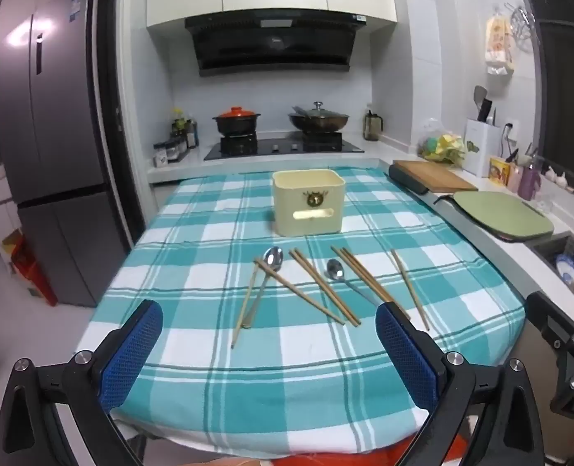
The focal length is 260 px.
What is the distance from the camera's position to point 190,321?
372 mm

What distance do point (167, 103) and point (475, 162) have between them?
158.9 cm

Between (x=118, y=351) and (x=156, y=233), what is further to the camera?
(x=156, y=233)

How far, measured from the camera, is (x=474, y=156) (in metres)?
0.87

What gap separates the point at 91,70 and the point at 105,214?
2.158ft

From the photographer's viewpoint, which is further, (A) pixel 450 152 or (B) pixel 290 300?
(A) pixel 450 152

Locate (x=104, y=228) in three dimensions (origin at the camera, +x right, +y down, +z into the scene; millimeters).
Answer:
(-862, -22, 985)

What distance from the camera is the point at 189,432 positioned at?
0.22 meters

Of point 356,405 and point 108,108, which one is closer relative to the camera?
point 356,405

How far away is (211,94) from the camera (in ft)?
4.32

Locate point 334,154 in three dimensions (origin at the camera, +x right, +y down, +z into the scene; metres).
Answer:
(0.211, -0.343, 1.074)

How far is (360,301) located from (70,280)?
1.61 m

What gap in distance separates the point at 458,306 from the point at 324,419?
30.9 centimetres

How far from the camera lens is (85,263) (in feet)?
3.51

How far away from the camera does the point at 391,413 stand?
23.9 centimetres

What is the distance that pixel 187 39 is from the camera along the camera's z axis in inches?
43.62

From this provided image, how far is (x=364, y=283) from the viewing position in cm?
45.3

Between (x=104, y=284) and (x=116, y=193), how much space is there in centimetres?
59.5

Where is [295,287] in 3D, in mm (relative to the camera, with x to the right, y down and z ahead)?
(15, 96, 442)

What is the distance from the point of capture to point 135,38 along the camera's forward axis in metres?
0.70

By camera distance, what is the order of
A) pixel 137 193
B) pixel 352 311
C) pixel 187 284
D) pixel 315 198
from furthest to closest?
pixel 137 193, pixel 315 198, pixel 187 284, pixel 352 311

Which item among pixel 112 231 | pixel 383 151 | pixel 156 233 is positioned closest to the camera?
pixel 156 233

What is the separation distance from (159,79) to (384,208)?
1.24m
